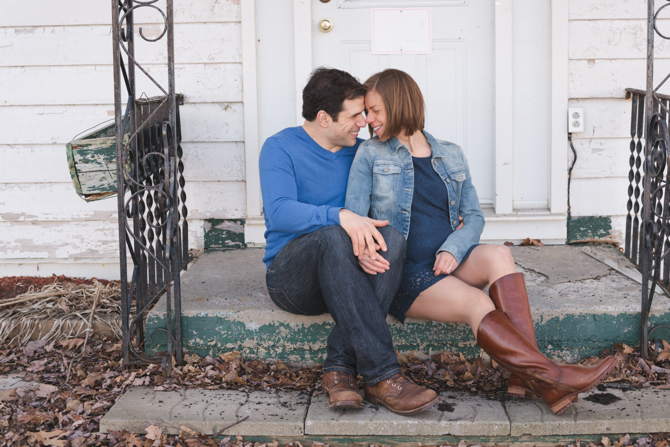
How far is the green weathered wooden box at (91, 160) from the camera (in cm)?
271.3
